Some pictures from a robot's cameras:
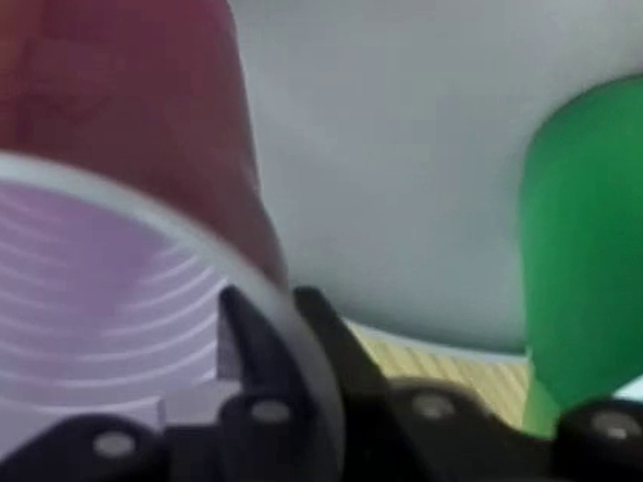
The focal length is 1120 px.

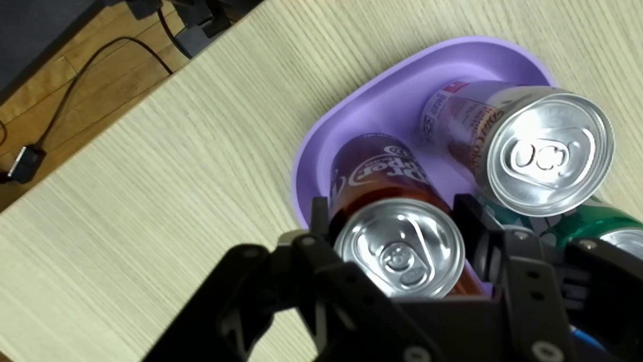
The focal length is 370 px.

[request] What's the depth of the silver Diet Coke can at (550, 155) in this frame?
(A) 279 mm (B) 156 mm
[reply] (B)
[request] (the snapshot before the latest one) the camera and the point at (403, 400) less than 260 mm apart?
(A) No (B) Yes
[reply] (B)
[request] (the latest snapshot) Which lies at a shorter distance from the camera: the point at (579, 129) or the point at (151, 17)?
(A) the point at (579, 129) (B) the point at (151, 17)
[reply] (A)
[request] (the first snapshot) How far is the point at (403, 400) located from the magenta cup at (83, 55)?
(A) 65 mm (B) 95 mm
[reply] (A)
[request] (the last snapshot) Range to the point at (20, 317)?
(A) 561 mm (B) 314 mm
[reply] (B)
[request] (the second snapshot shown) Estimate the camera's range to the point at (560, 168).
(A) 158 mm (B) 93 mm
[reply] (A)
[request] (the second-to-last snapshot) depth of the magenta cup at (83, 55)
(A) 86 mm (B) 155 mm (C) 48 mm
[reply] (B)
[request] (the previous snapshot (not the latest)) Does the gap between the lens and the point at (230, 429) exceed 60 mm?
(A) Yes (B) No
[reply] (A)
